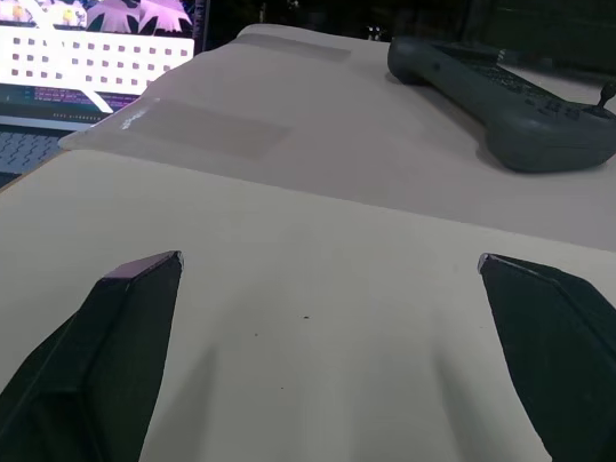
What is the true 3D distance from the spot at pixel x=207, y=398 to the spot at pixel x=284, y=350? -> 2.8 centimetres
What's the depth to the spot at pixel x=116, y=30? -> 59.0 centimetres
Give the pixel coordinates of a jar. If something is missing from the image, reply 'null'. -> null
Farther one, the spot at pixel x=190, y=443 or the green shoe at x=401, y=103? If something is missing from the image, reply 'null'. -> null
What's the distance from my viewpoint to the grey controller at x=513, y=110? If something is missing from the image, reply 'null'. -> 26.2 centimetres
